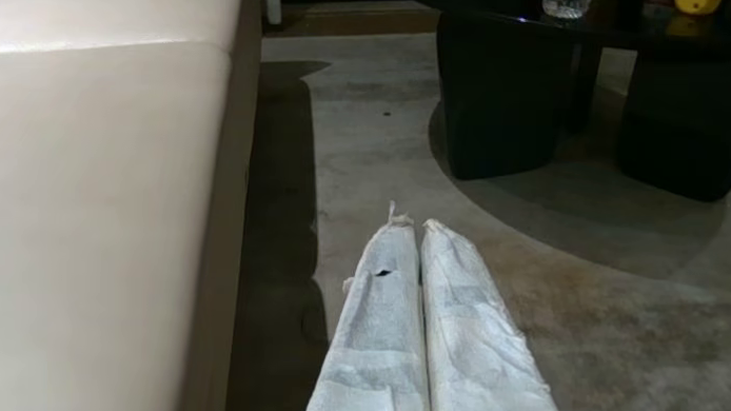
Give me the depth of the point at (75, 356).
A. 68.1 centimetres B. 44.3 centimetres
B

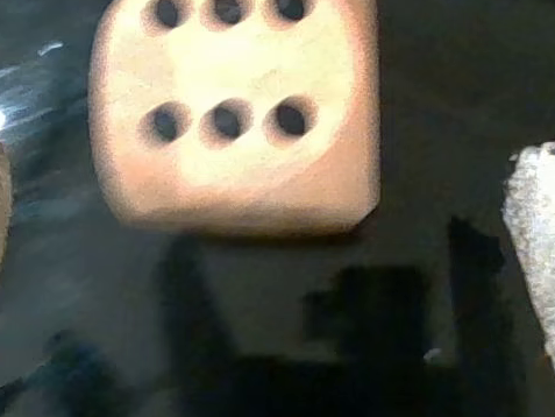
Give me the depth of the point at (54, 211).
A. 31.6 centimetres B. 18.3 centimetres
B

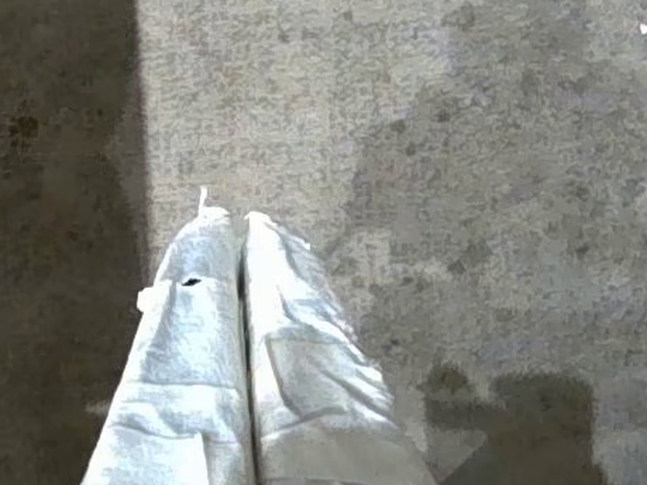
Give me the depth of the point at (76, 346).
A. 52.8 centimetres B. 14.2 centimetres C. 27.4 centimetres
A

